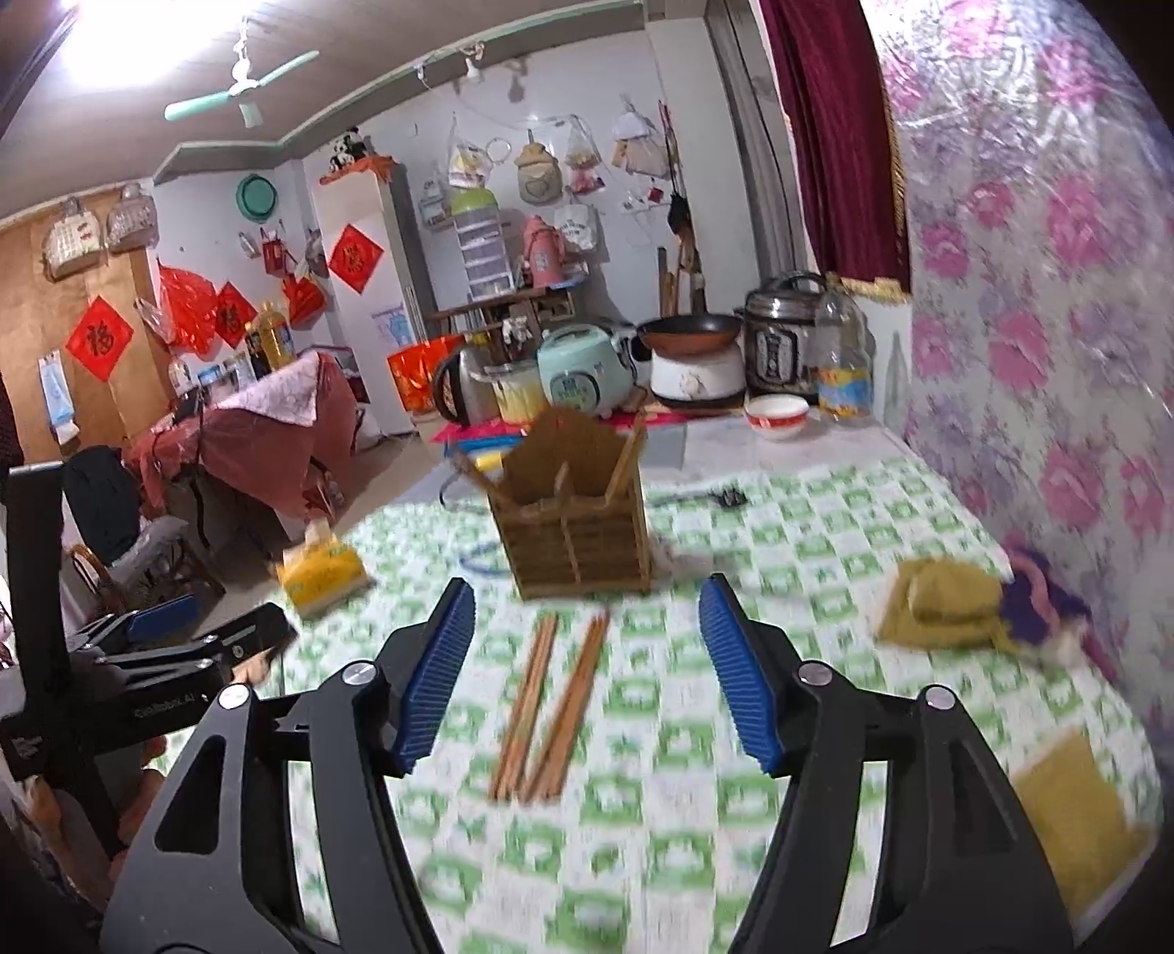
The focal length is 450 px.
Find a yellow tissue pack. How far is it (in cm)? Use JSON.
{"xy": [320, 571], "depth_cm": 50.3}
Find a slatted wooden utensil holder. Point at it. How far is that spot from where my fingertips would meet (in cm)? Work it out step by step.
Where the fingertips would meet: at (591, 594), depth ≈ 12.9 cm
Slatted wooden utensil holder: at (564, 501), depth ≈ 43.3 cm
Forward = object depth − fingertip depth = 43.3 − 12.9 = 30.4 cm
Right of the fingertips ≈ -2.3 cm
Down from the fingertips ≈ -0.6 cm
Distance = √(forward² + right² + down²) = √(30.4² + (-2.3)² + (-0.6)²) = 30.5 cm
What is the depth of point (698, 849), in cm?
19.7
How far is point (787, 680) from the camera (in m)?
0.079
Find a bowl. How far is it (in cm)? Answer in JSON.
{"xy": [772, 415], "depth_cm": 75.9}
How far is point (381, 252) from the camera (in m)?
2.166
